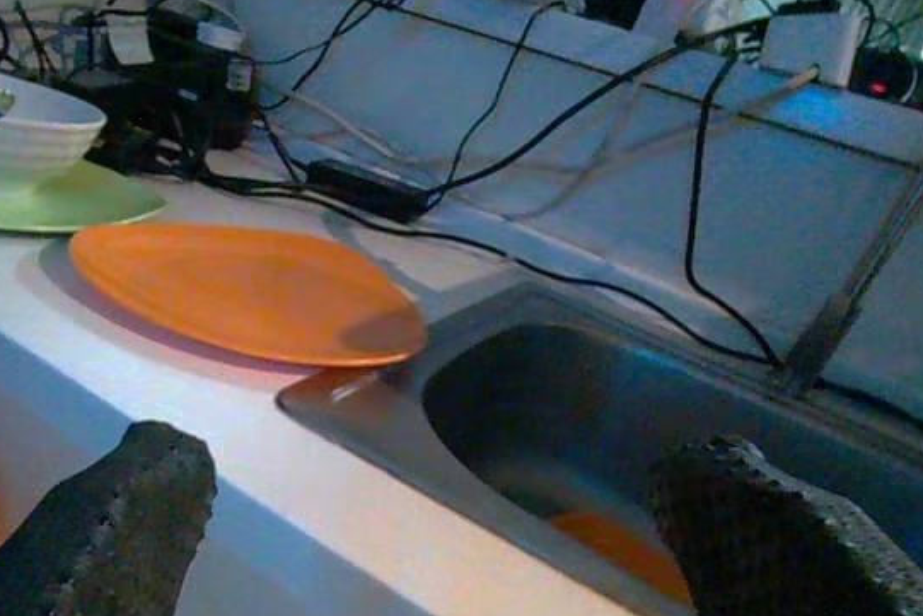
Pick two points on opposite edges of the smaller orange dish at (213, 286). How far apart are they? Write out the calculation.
Real span ~ 23.0 cm
Endpoints: (77, 267), (420, 316)
Span in pixels = sqrt((420 - 77)**2 + (316 - 267)**2) = 346 px
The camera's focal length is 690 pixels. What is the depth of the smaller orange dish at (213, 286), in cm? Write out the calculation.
Depth = focal length * real span / span in pixels = 690 * 23.0 / 346 = 45.9 cm
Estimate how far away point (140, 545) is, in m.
0.08
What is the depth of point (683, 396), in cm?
62.3
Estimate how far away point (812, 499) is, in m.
0.08
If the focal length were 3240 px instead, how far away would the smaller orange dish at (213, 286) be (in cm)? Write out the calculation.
Depth = focal length * real span / span in pixels = 3240 * 23.0 / 346 = 215.4 cm
